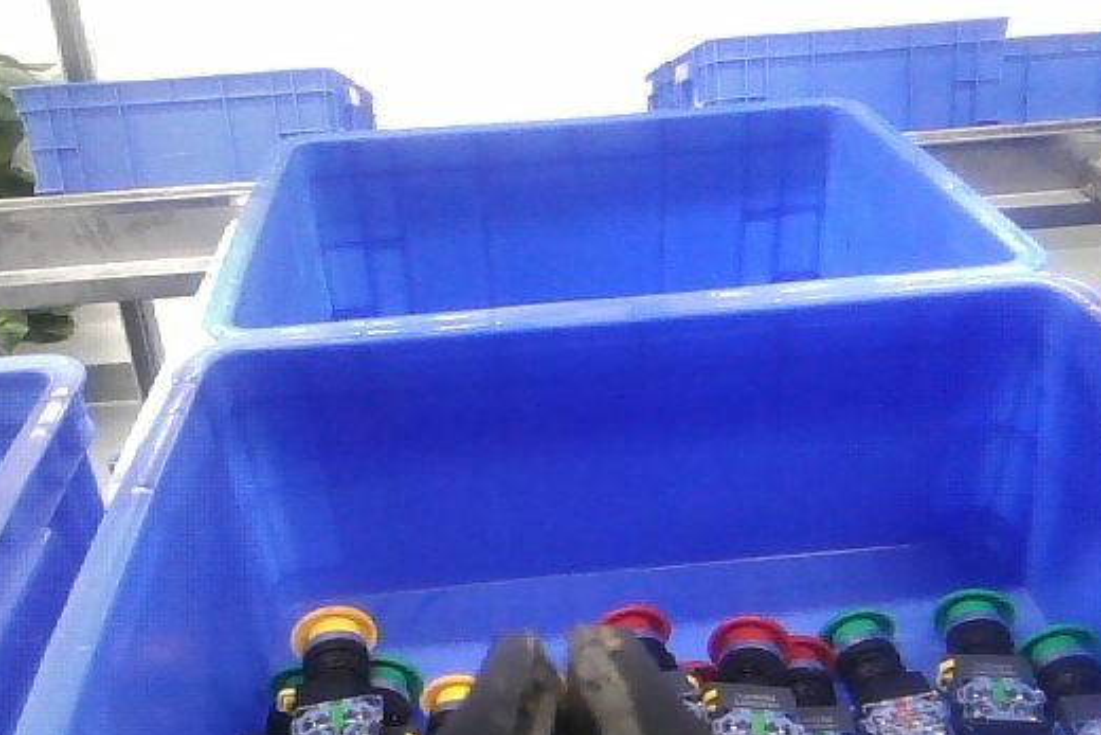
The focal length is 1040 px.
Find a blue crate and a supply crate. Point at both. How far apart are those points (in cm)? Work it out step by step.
Blue crate: pixel (102, 136), depth ≈ 142.6 cm
Supply crate: pixel (384, 223), depth ≈ 78.3 cm
Difference in the image plane ≈ 55.6 cm
Depth difference = 142.6 - 78.3 = 64.3 cm
Distance = √(difference in the image plane² + depth difference²) = √(55.6² + 64.3²) = 85.0 cm
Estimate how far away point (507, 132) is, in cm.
75.7
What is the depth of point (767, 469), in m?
0.544
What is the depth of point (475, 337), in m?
0.485
